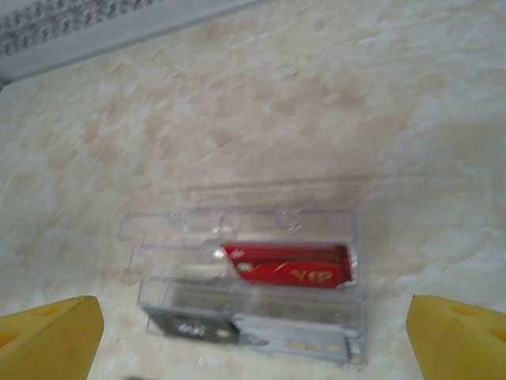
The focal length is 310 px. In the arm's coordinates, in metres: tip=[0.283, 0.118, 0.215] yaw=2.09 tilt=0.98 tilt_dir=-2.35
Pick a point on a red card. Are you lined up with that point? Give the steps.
Red card: at (273, 264)
Spot straight below the gripper: (334, 335)
Error right in the image ≈ -0.034 m
Error up in the image ≈ 0.048 m
Image right, in the arm's axes = (cos(yaw), sin(yaw)) = (cos(2.09), sin(2.09)) = (-0.496, 0.868)
Image up, in the arm's axes = (-sin(yaw), cos(yaw)) = (-0.868, -0.496)
Move = error right * image right + error up * image up = -0.034 * (-0.496, 0.868) + 0.048 * (-0.868, -0.496) = (-0.025, -0.053) m
New position = tip + move = (0.283, 0.118) + (-0.025, -0.053) = (0.258, 0.065) m
Length of the move = sqrt((-0.025)^2 + (-0.053)^2) = 0.059 m
Lined up (within 0.02 m)? 0.059 >= 0.02, so no
